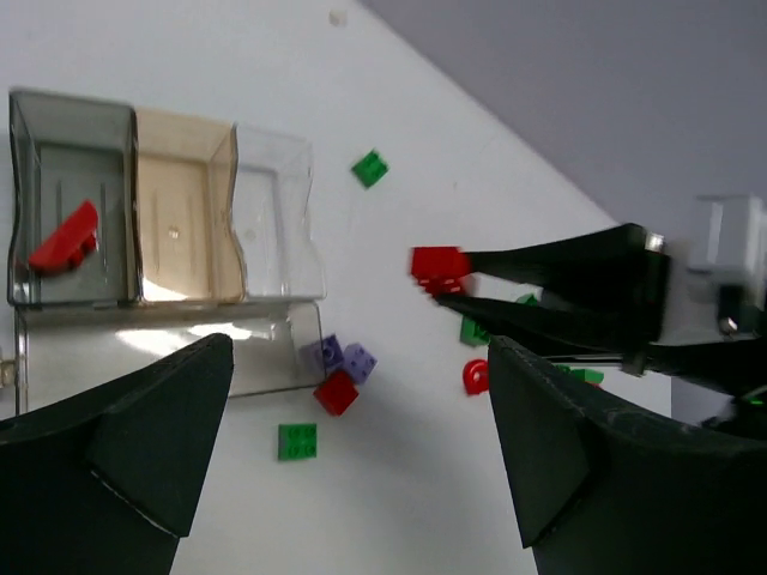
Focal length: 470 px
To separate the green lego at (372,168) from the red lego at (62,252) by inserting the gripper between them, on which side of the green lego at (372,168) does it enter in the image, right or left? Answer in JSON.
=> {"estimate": "left"}
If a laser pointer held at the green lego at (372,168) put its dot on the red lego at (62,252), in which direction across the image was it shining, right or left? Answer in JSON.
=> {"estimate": "left"}
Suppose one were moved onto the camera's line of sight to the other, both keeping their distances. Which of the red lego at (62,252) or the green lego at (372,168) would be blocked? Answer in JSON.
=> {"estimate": "the green lego"}
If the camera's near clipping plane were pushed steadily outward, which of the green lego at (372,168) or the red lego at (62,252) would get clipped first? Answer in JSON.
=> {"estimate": "the red lego"}
